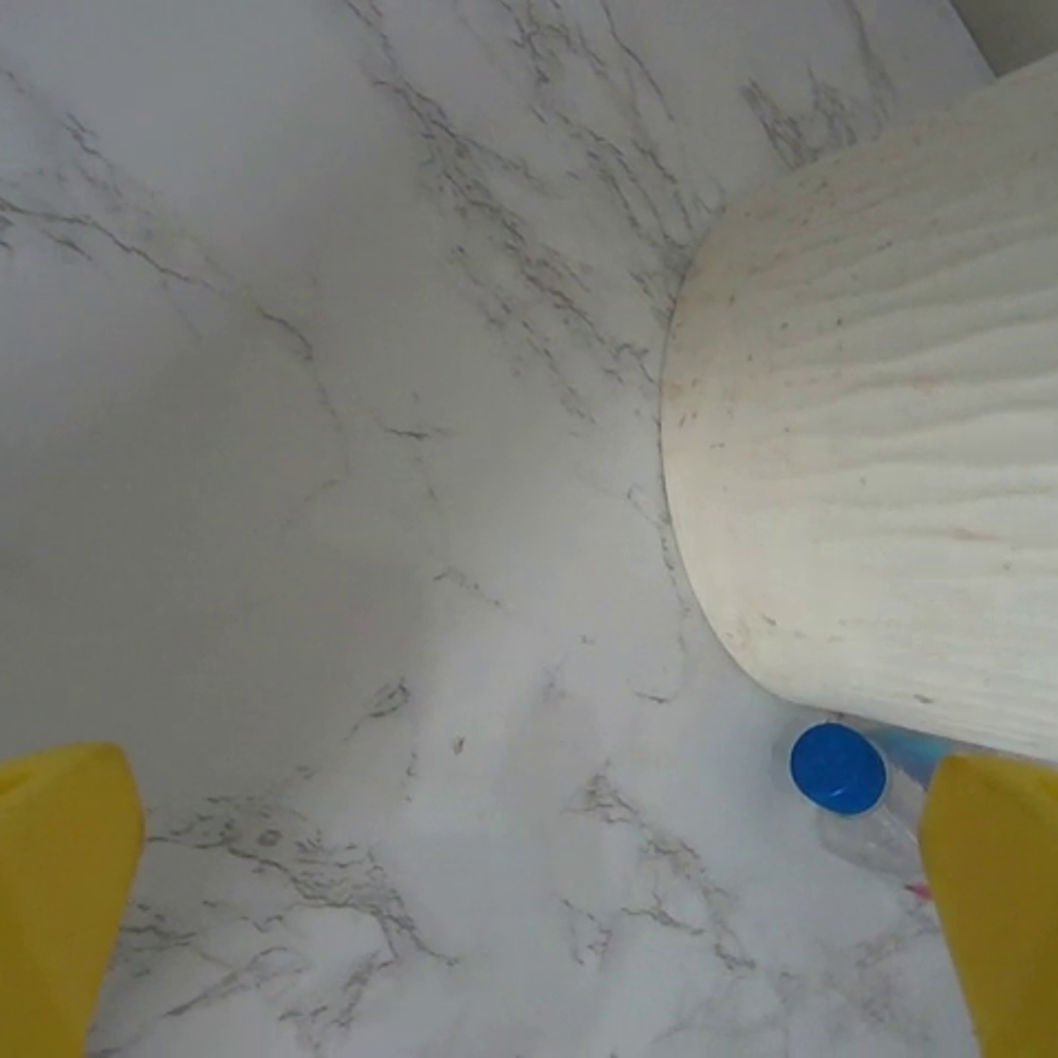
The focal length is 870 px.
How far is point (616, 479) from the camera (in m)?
0.28
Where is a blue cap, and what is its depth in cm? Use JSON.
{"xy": [836, 765], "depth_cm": 31.5}
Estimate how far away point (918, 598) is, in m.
0.24
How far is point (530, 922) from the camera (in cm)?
25.8
